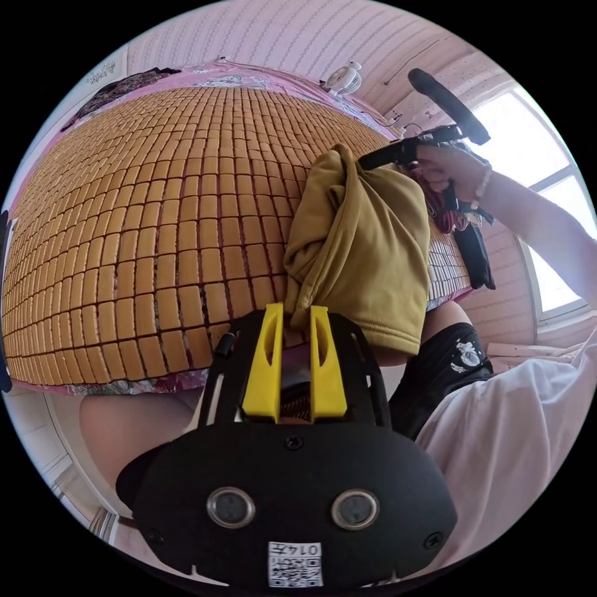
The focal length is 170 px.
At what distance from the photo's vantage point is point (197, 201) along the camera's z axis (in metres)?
0.17

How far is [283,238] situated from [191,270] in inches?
4.37

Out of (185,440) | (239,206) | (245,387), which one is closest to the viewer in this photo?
(185,440)

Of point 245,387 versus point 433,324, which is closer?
point 245,387

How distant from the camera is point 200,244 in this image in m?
0.16

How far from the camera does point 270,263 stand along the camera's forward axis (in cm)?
18.8

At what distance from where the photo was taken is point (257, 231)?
0.19 m

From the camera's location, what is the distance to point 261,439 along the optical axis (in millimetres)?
45

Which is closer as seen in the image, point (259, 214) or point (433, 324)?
point (259, 214)

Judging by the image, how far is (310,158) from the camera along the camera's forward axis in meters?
0.27

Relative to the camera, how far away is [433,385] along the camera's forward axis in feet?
0.82

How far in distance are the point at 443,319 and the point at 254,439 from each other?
1.591ft

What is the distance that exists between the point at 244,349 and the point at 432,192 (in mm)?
686

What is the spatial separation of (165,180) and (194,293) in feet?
0.56

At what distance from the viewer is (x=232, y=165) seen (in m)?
0.20

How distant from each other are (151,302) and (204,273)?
0.06 metres

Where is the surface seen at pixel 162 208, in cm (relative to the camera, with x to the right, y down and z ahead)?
(-16.1, -11.2, 14.7)

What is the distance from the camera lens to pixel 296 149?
0.870ft

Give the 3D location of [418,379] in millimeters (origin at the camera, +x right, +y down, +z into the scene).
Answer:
(245, 154, 291)

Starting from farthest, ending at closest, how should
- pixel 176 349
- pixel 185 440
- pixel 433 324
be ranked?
pixel 433 324 > pixel 176 349 > pixel 185 440

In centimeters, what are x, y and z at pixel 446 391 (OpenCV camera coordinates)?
(26.1, 15.5, 22.1)

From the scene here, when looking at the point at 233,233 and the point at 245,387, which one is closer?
the point at 245,387

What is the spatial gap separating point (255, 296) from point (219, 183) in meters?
0.16
